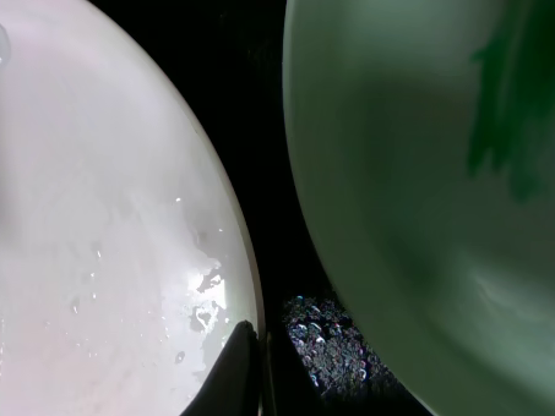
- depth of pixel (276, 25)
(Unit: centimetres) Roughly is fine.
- About 10 cm
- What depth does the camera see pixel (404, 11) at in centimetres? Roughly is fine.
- About 8 cm
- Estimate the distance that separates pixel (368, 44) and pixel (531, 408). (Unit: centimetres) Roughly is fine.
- About 9 cm
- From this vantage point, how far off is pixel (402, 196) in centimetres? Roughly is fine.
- About 9 cm
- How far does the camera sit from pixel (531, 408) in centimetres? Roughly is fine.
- About 10 cm
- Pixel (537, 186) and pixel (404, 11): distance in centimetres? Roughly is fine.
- About 5 cm
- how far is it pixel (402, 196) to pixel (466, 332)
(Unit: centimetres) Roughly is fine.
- About 4 cm
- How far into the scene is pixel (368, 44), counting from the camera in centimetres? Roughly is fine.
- About 8 cm
